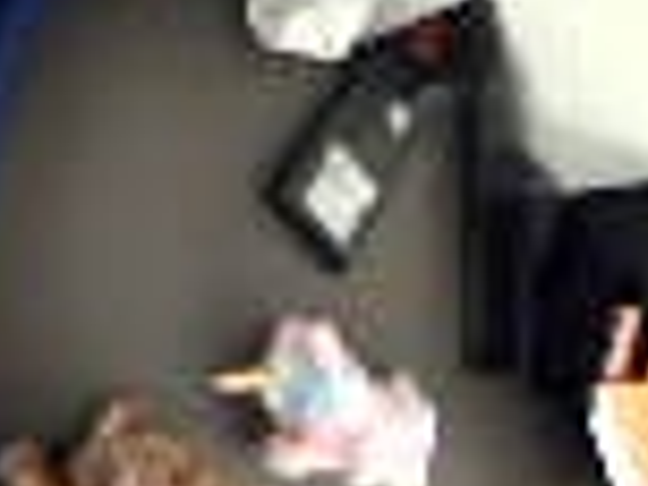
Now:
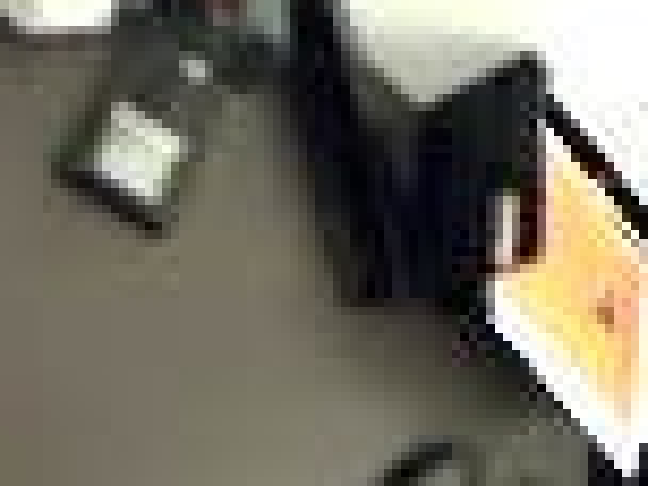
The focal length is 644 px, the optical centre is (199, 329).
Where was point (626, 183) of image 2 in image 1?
out of view
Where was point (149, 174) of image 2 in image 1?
[343, 215]
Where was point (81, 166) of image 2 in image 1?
[286, 193]
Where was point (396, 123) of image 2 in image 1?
[541, 205]
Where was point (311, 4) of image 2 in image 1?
[502, 80]
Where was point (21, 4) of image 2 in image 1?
[266, 17]
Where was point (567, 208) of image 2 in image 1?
out of view
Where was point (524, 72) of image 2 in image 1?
out of view
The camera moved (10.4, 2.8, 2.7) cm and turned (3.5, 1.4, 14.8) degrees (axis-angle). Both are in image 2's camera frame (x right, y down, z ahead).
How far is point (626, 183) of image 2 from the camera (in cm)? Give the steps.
Same point in image 1: out of view, so can't triangulate
Depth by eye: about 61.6 cm
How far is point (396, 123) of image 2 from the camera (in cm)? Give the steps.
Same point in image 1: (541, 205)
Lens distortion: too large to triangulate
Depth by eye: about 60.9 cm
